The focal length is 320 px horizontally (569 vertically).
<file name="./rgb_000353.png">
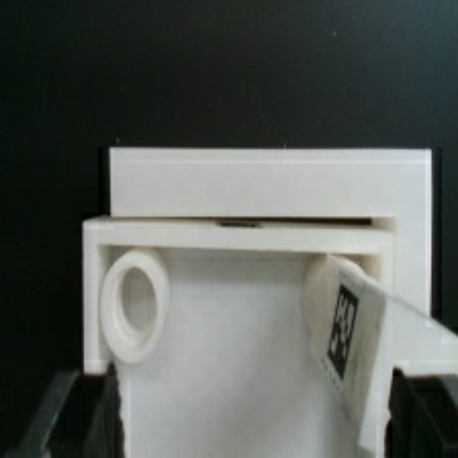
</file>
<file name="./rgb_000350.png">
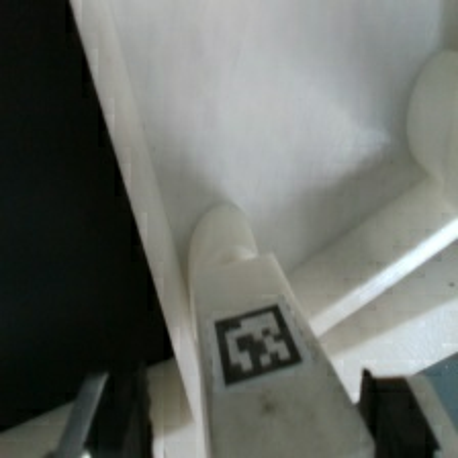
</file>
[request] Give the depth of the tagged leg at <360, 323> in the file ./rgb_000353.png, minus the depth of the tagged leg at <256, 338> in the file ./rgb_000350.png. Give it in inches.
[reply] 1.7
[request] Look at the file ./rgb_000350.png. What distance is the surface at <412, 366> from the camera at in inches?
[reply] 6.4
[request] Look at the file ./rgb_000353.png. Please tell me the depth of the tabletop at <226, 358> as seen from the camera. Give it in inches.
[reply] 8.0
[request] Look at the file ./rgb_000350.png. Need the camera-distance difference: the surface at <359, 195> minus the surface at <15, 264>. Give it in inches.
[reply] 0.9
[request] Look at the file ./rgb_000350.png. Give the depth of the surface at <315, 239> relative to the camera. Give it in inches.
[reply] 6.5
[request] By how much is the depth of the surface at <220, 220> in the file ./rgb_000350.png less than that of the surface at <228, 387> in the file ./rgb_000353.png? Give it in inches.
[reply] 2.3
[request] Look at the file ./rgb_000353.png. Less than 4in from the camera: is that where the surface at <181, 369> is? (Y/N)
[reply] N
